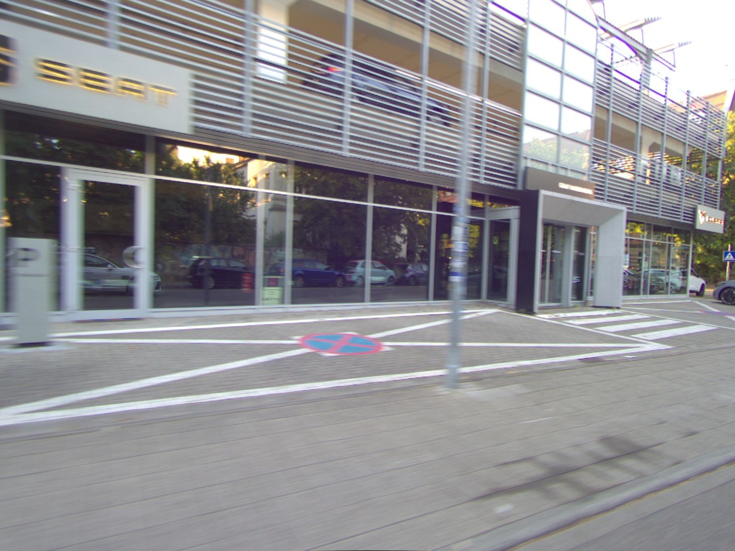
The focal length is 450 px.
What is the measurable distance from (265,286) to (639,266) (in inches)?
660

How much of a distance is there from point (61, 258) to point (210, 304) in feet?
8.31

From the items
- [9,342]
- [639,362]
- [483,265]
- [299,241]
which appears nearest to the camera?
[9,342]

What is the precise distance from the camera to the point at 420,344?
7437mm

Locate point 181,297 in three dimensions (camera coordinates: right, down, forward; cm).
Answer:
(-353, 40, 863)

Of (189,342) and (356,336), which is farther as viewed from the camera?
(356,336)

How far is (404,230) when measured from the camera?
31.5 m

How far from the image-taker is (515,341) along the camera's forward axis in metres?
8.02

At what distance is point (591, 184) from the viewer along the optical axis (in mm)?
15276

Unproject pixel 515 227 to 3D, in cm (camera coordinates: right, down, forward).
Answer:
(397, -124, 1206)

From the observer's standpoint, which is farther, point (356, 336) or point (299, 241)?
point (299, 241)

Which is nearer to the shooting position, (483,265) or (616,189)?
(483,265)

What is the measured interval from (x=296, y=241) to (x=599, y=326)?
17642 mm

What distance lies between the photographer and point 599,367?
658 cm

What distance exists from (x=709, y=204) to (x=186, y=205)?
2903 cm

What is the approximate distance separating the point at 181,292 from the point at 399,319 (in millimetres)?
4260

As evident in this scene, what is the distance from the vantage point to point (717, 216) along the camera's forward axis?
839 inches

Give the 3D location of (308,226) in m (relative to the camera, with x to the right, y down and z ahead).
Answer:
(-3.89, -3.11, 29.80)

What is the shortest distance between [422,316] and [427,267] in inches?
95.3

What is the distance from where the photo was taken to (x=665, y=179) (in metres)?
19.7

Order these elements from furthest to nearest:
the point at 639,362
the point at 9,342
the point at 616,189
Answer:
the point at 616,189
the point at 639,362
the point at 9,342

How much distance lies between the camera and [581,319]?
10948 millimetres

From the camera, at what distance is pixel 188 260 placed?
83.6 ft
